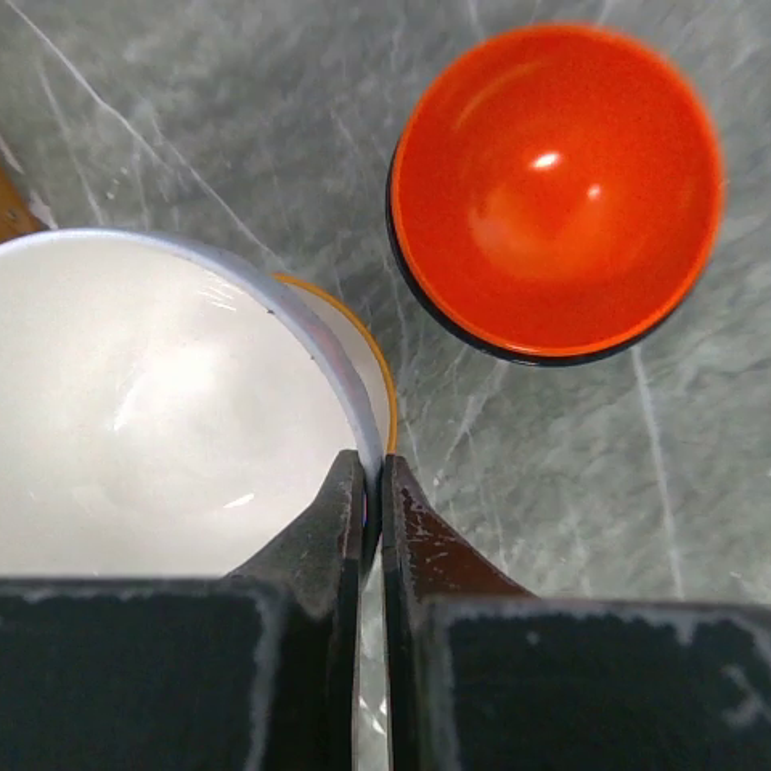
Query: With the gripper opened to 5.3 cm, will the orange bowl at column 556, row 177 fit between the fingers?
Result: nope
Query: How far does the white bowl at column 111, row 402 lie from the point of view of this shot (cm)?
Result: 18.5 cm
